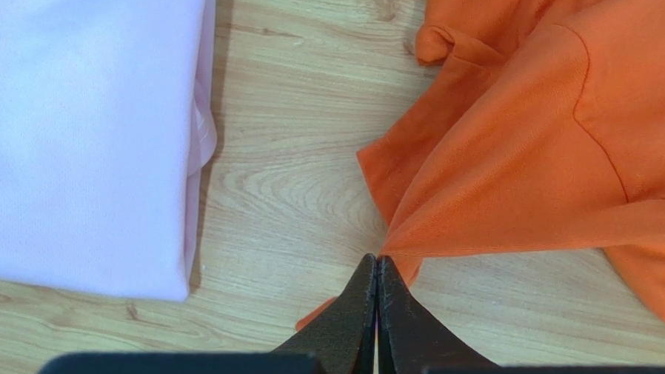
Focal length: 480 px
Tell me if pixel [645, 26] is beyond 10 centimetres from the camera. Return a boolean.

True

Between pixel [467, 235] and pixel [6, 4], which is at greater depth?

Pixel [6, 4].

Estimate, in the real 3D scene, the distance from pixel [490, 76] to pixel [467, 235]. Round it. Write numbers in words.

Nine centimetres.

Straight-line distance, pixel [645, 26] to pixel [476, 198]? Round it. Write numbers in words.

Twelve centimetres.

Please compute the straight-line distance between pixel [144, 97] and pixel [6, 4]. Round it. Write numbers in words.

Eight centimetres.

